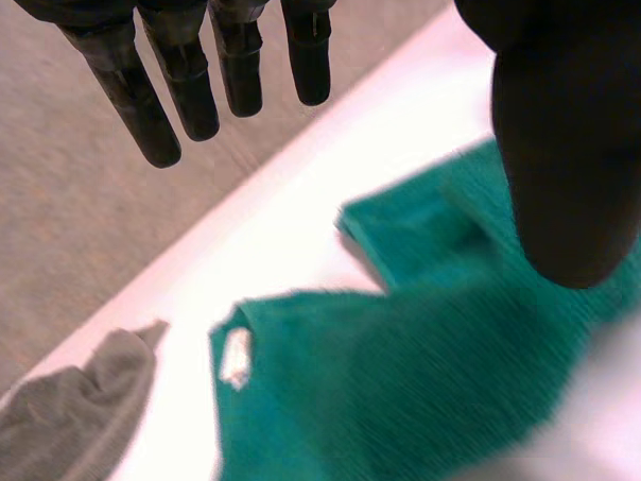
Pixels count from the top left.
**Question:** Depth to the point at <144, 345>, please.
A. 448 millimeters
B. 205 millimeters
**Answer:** A

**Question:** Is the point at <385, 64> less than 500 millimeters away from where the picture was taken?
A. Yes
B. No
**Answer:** B

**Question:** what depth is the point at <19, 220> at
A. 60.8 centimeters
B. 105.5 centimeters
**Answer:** A

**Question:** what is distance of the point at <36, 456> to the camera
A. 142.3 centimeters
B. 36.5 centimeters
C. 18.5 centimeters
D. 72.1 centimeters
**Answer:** B

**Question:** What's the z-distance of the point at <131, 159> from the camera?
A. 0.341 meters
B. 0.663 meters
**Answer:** B

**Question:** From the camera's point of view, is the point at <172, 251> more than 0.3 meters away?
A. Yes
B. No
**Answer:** A

